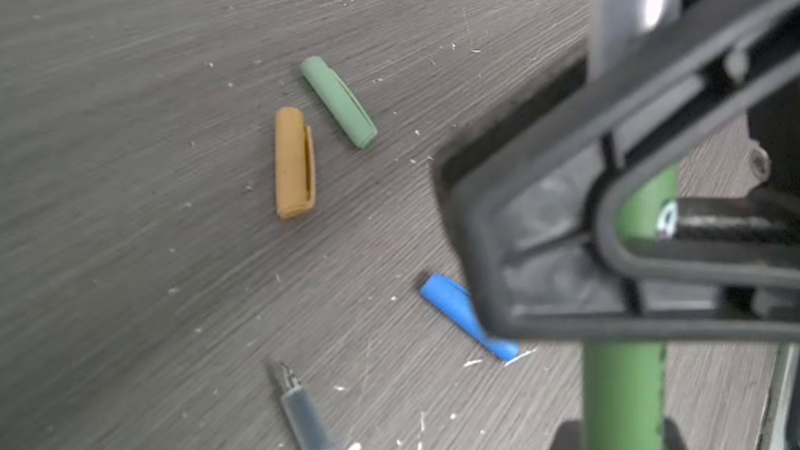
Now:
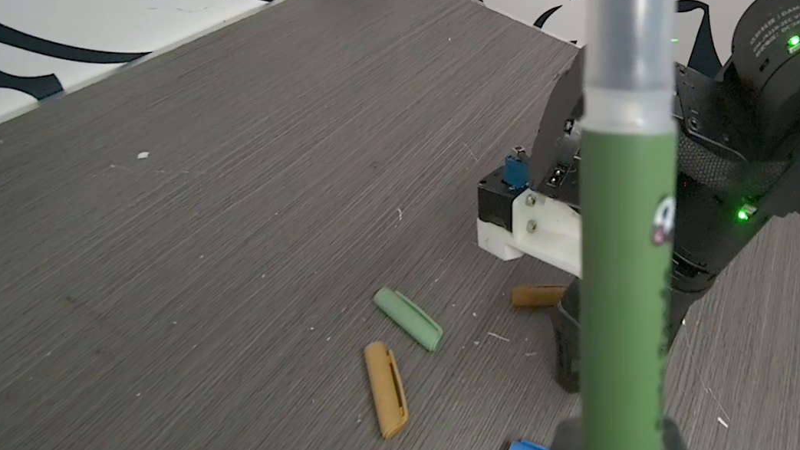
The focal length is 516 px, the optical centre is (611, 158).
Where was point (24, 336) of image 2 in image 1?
out of view
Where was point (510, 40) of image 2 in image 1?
out of view
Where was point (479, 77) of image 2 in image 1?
out of view
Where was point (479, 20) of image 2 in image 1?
out of view
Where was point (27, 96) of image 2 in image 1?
out of view
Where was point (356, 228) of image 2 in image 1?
out of view
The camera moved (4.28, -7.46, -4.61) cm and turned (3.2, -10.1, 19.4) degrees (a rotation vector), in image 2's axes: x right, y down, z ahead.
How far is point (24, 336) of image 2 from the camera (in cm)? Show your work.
In image 1: out of view, so can't triangulate
Depth ≈ 31.3 cm
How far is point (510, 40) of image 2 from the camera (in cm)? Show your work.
In image 1: out of view, so can't triangulate
Depth ≈ 65.6 cm
